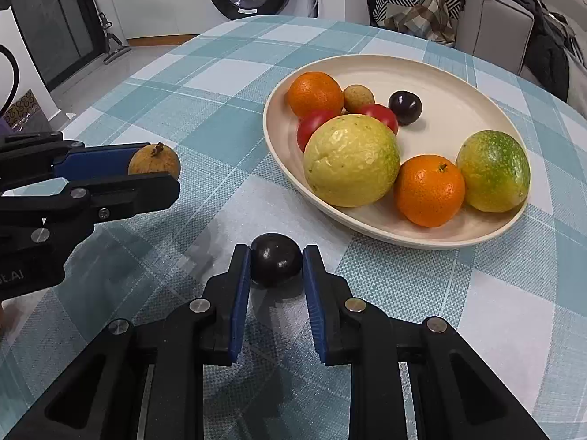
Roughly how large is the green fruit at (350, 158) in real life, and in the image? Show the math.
Real span ≈ 4.5 cm
Endpoints: (341, 116), (361, 205)
Span in the image = √((361 − 341)² + (205 − 116)²) = 91 px
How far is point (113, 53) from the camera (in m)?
1.767
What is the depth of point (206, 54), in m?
0.330
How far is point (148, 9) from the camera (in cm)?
147.5
